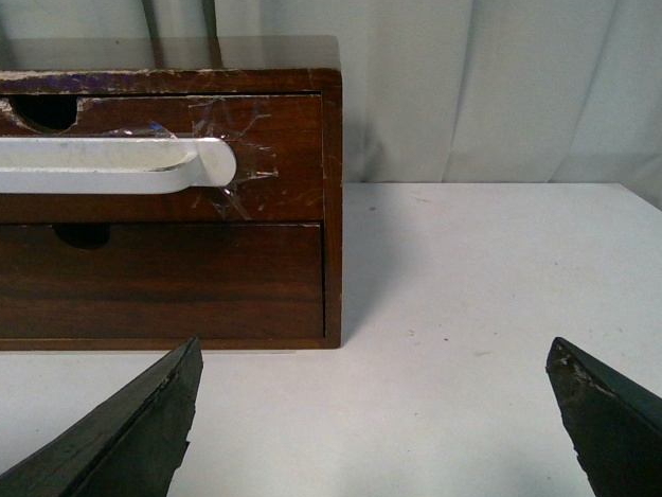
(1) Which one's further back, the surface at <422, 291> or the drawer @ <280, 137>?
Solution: The surface at <422, 291>.
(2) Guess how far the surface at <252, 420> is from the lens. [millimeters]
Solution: 289 millimeters.
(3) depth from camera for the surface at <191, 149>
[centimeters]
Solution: 25.0 centimeters.
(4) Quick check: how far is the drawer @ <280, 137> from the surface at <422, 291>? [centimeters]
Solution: 23.2 centimeters.
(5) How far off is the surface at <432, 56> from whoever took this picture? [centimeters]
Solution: 52.3 centimeters.
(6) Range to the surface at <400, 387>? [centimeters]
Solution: 31.2 centimeters.
